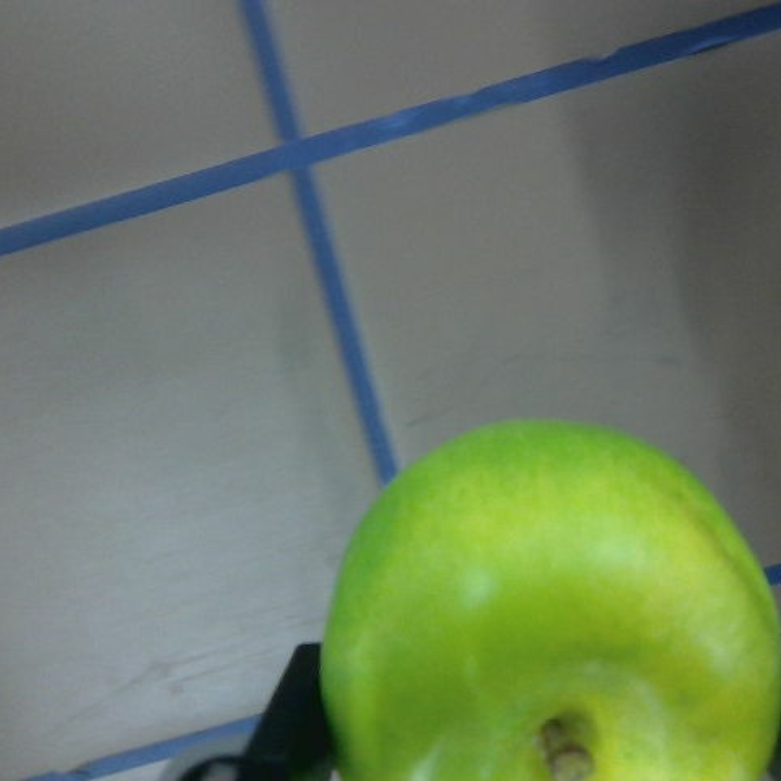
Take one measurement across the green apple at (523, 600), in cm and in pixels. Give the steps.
Real size ≈ 8.0 cm
Edges: (334, 600), (772, 600)
Size in the image = 772 − 334 = 438 px
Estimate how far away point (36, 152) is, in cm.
28.9
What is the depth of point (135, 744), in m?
0.347
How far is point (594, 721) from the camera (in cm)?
12.5
